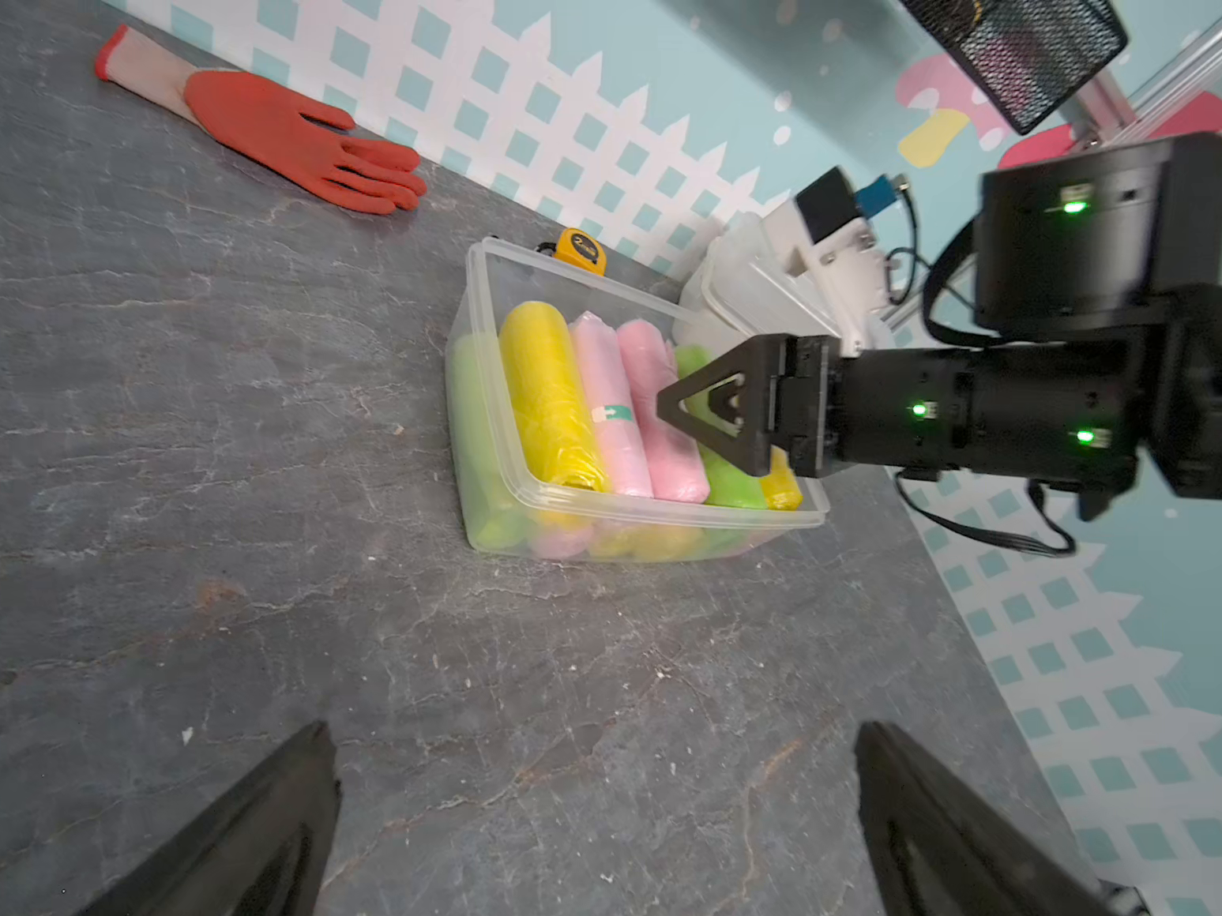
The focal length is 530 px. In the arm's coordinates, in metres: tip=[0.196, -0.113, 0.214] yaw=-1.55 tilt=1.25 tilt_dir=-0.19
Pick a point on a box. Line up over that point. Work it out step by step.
Box: pixel (480, 328)
Where the gripper would land: (342, 872)
Offset right in the image ≈ -0.011 m (as if seen from straight overhead; perspective puts the point's pixel right of the landing spot)
Offset up in the image ≈ 0.239 m
Image right, in the arm's axes = (cos(yaw), sin(yaw)) = (cos(-1.55), sin(-1.55)) = (0.021, -1.000)
Image up, in the arm's axes = (-sin(yaw), cos(yaw)) = (1.000, 0.021)
Move = offset right * image right + offset up * image up = -0.011 * (0.021, -1.000) + 0.239 * (1.000, 0.021) = (0.239, 0.016) m
Target = tip + move = (0.196, -0.113) + (0.239, 0.016) = (0.435, -0.097) m
Distance to move = sqrt(0.239^2 + 0.016^2) = 0.240 m
Lined up to begin with (within 0.02 m)? 0.240 >= 0.02, so no
